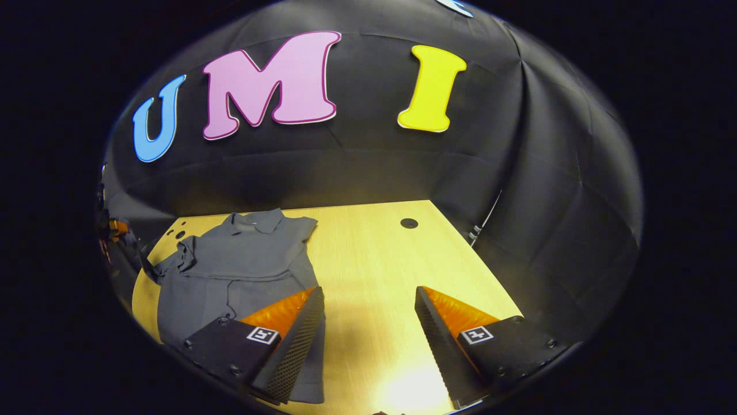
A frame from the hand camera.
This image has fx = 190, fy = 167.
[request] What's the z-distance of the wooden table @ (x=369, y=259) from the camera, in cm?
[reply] It's roughly 42.0 cm from the lens.
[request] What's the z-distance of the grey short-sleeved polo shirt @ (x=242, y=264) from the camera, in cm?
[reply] It's roughly 34.0 cm from the lens.
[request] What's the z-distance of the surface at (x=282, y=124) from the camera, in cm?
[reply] It's roughly 36.3 cm from the lens.
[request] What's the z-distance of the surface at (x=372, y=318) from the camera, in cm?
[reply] It's roughly 28.3 cm from the lens.
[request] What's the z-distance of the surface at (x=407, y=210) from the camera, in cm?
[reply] It's roughly 61.7 cm from the lens.
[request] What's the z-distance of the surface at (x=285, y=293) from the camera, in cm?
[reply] It's roughly 31.0 cm from the lens.
